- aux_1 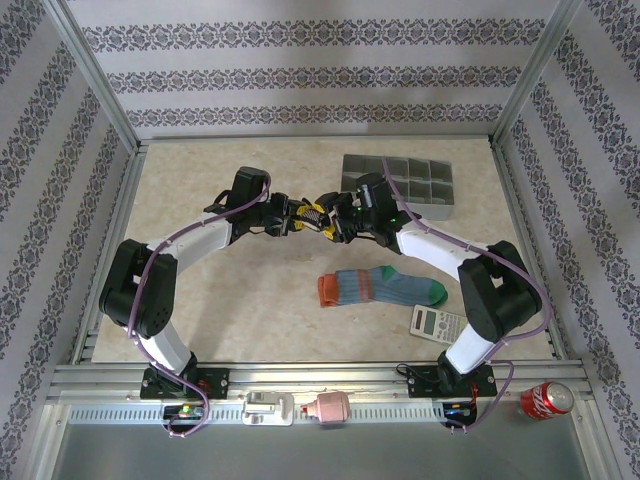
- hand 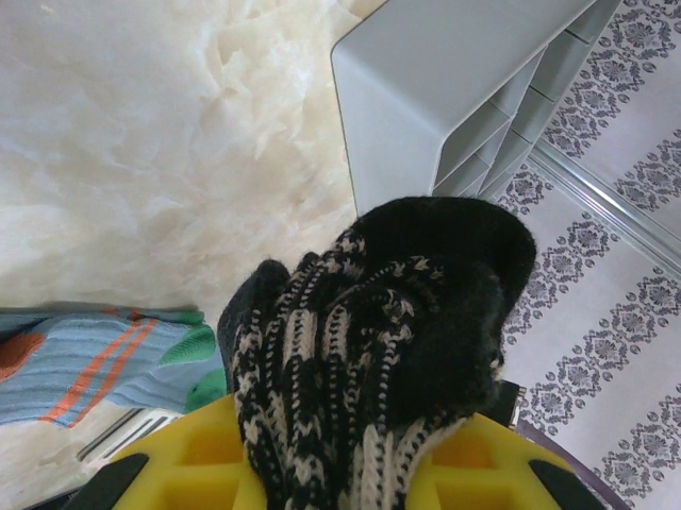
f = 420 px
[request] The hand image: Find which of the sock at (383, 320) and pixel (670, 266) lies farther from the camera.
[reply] pixel (670, 266)
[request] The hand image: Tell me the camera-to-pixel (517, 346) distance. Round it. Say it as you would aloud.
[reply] sixty-eight centimetres
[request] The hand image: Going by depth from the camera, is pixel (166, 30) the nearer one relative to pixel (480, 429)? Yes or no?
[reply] no
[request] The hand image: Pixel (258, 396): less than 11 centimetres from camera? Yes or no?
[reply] yes
